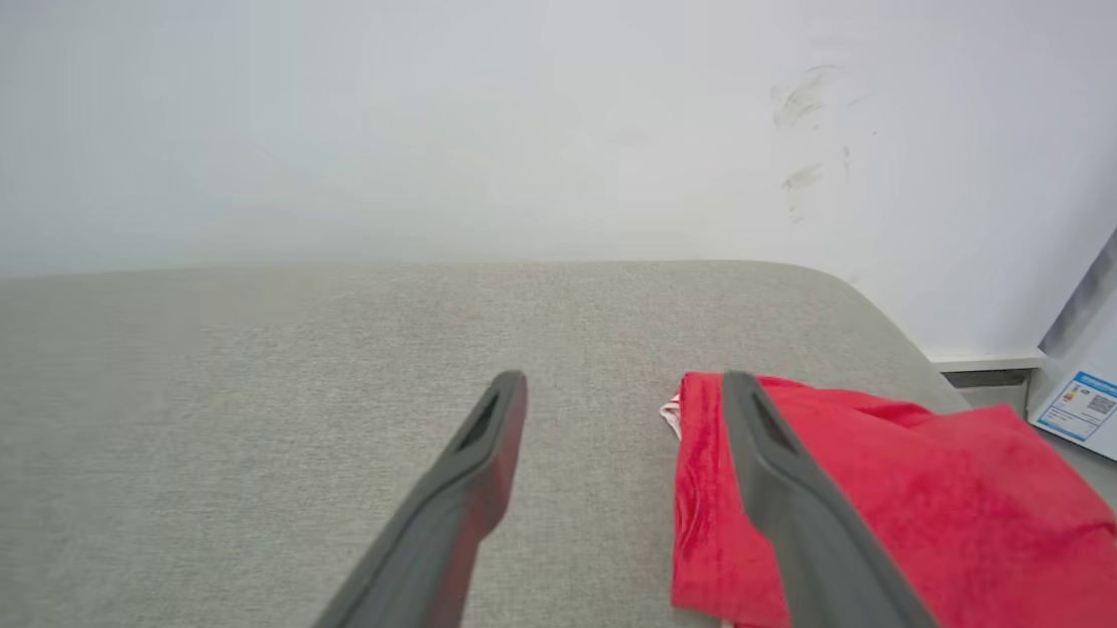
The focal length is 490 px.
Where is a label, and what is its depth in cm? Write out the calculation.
Pixel: (1083, 403)
Endpoints: (1057, 432), (1107, 381)
Span in pixels = sqrt((1107 - 1057)**2 + (432 - 381)**2) = 71 px
Real span ~ 10.4 cm
Depth = focal length * real span / span in pixels = 490 * 10.4 / 71 = 71.8 cm
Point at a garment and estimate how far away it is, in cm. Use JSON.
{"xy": [933, 503], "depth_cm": 20.5}
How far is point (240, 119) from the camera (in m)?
0.495
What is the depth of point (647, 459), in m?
0.256
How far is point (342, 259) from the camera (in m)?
0.596
